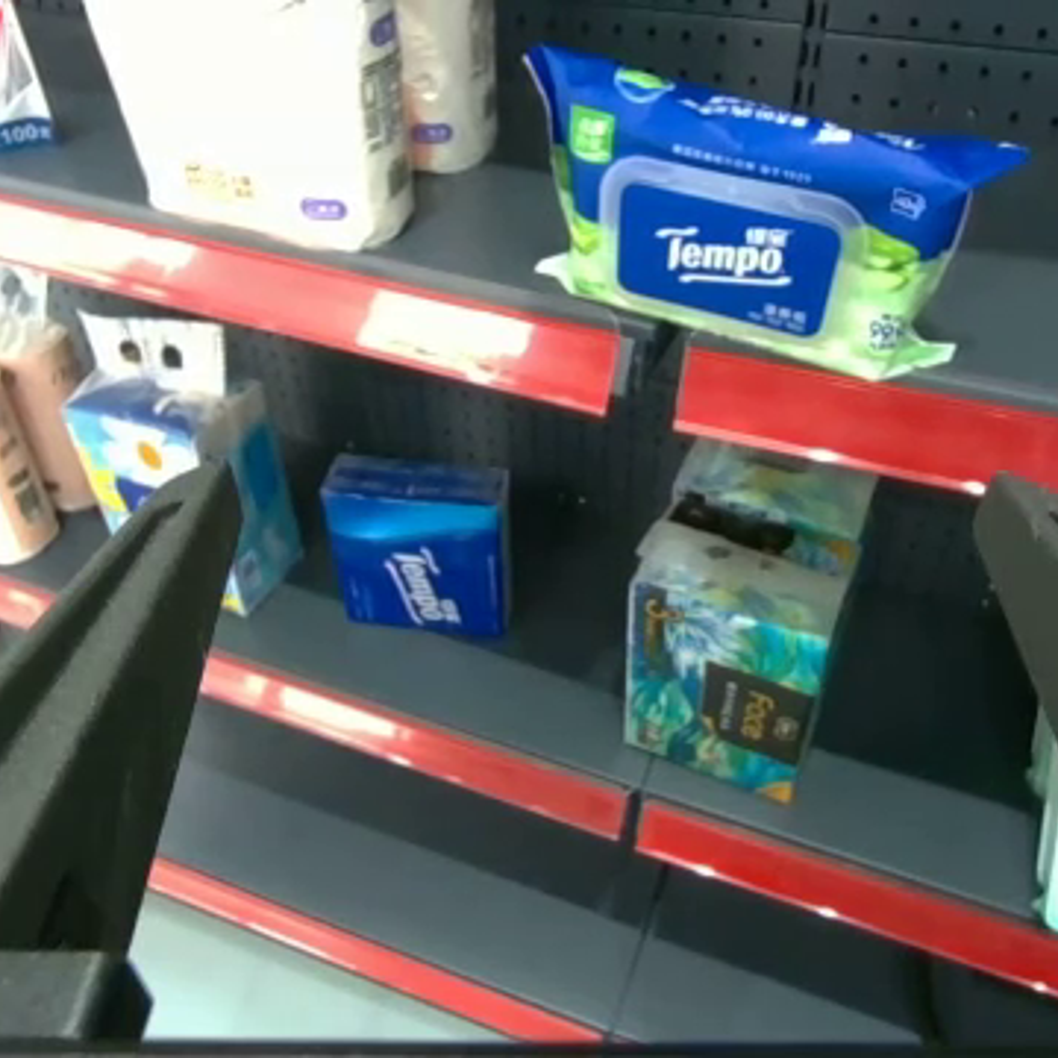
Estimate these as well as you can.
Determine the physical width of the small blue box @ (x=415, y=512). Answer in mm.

148 millimetres

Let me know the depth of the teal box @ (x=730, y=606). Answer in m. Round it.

0.61 metres

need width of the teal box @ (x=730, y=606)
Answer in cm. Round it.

13 centimetres

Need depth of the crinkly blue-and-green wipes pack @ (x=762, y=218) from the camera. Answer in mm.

394 millimetres

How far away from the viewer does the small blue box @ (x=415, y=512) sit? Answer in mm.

777 millimetres

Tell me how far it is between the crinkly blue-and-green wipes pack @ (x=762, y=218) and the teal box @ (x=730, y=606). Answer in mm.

282 millimetres

